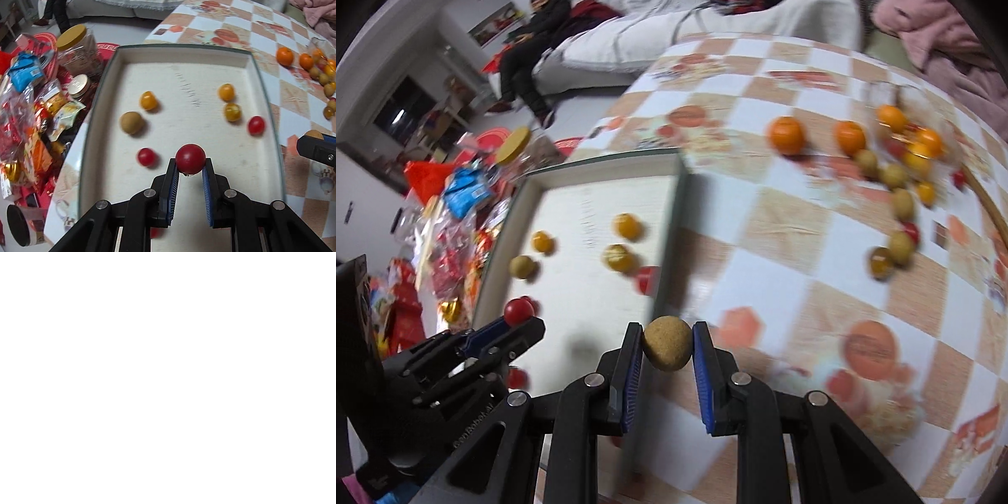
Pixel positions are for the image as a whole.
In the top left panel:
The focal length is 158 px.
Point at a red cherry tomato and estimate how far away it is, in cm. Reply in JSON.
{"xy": [190, 159], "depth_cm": 10.4}
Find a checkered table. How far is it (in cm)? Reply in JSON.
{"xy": [302, 101], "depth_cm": 22.5}
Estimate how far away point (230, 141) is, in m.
0.18
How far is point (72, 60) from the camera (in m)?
0.33
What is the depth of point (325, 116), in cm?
21.6
